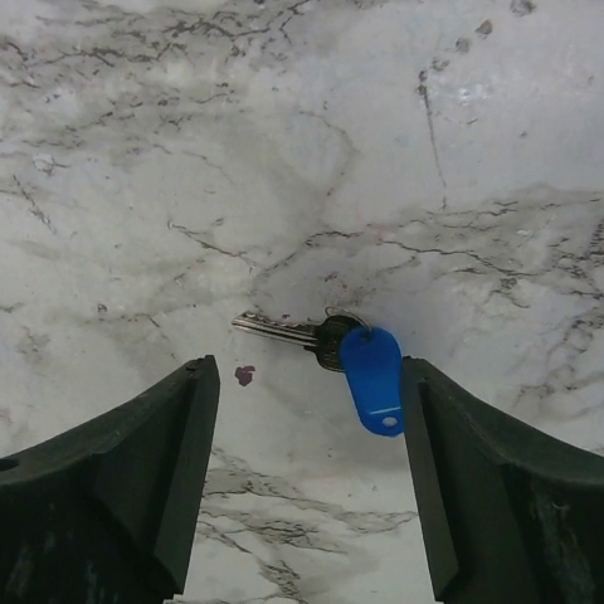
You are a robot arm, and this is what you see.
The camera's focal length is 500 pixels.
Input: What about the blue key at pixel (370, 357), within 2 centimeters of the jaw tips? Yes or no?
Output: No.
